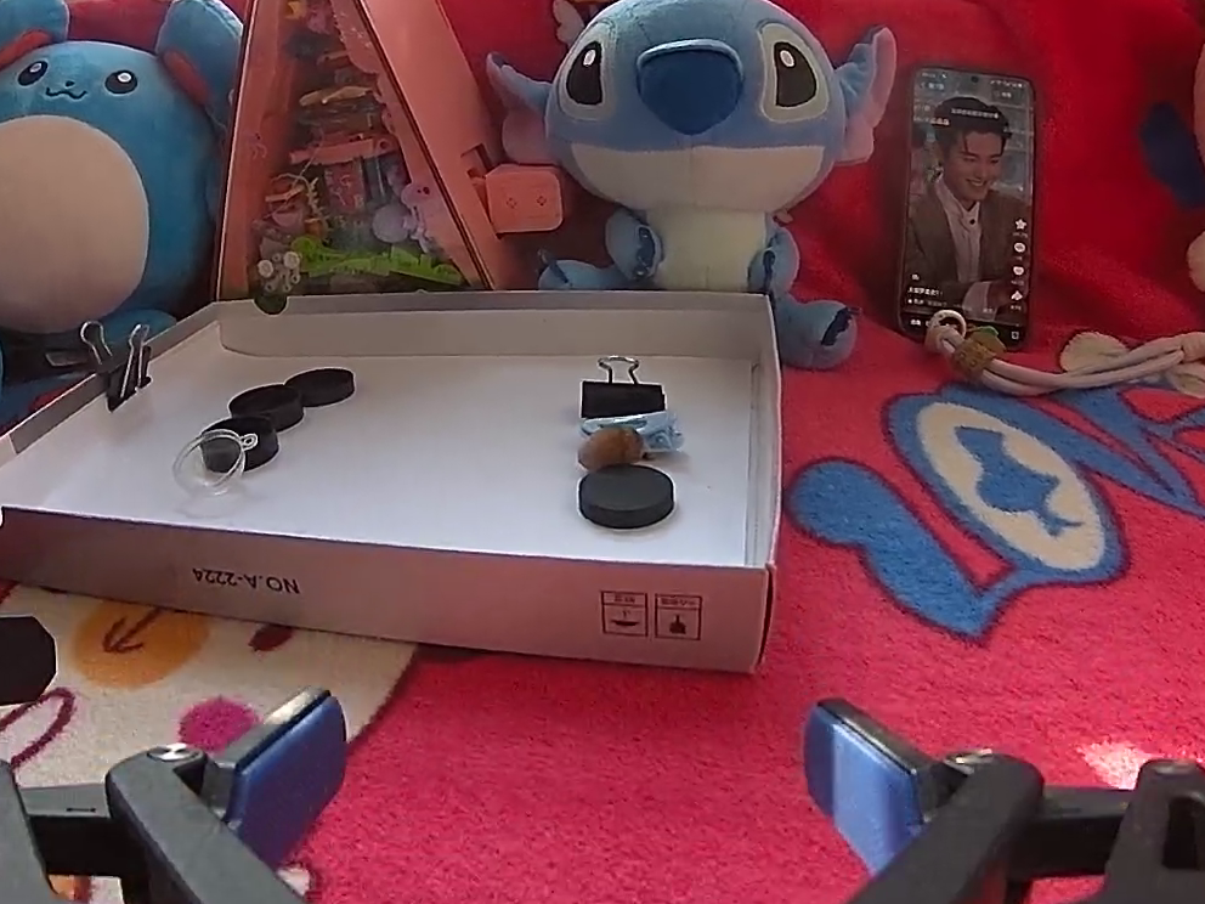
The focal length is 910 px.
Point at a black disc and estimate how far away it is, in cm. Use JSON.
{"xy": [624, 495], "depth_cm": 31.6}
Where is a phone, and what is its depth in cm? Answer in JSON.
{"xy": [968, 187], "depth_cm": 45.8}
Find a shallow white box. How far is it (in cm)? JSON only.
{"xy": [414, 510], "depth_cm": 32.7}
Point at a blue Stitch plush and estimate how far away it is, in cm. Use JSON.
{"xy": [691, 105], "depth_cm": 38.6}
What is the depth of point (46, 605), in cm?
28.1
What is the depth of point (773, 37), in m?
0.39
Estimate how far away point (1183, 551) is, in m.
0.27
